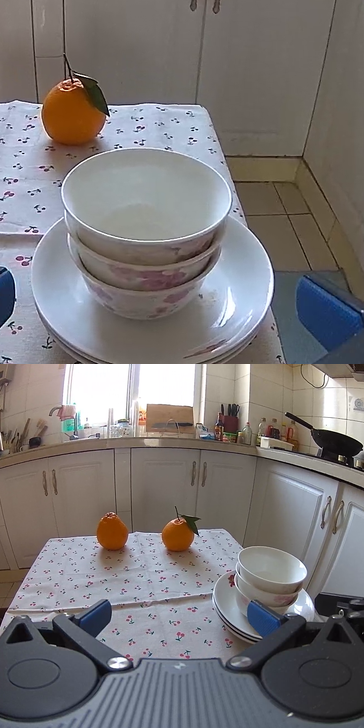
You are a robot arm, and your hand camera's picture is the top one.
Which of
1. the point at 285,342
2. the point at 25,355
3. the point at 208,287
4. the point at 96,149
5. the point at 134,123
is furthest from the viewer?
the point at 285,342

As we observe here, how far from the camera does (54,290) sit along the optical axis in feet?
1.025

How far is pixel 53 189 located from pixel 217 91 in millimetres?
876

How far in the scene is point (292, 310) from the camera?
3.355 feet

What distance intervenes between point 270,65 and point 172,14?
1.052ft

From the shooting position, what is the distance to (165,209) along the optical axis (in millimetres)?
314

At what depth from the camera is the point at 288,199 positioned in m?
1.405

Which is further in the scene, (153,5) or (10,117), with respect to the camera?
(153,5)

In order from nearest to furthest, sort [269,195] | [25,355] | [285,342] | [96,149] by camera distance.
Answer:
[25,355], [96,149], [285,342], [269,195]

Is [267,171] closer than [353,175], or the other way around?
[353,175]

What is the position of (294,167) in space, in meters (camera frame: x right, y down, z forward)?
(0.379, -0.048, 1.441)

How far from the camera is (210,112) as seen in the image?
1.300 metres

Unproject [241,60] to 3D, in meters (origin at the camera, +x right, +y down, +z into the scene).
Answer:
(0.173, -0.345, 1.208)

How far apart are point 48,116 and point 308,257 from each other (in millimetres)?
900

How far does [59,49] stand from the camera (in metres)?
1.132

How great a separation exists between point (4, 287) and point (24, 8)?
3.648ft

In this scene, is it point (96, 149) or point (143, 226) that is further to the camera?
point (96, 149)

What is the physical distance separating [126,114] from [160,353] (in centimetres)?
41.1

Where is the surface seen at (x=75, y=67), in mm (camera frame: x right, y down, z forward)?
(-295, -318, 1170)

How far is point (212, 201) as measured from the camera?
0.985ft

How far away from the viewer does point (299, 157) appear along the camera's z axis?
1.428m

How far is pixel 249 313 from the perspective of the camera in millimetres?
297

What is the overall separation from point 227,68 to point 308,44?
24.9 centimetres
